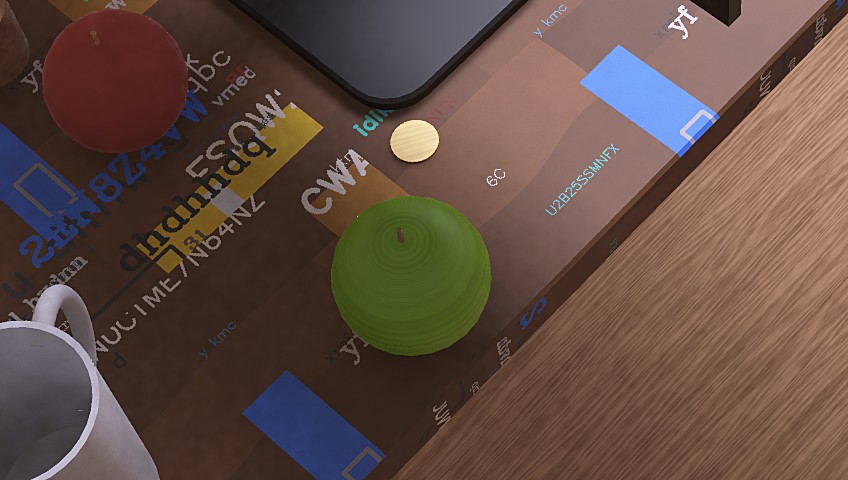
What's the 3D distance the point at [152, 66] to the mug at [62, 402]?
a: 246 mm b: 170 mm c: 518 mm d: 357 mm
b: 170 mm

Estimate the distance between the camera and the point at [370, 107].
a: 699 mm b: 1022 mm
b: 1022 mm

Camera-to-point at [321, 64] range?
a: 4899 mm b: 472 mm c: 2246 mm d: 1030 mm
d: 1030 mm

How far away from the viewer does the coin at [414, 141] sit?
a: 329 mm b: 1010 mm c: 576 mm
b: 1010 mm

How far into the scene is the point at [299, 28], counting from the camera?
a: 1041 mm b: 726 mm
a: 1041 mm

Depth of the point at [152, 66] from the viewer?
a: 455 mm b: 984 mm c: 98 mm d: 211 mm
b: 984 mm

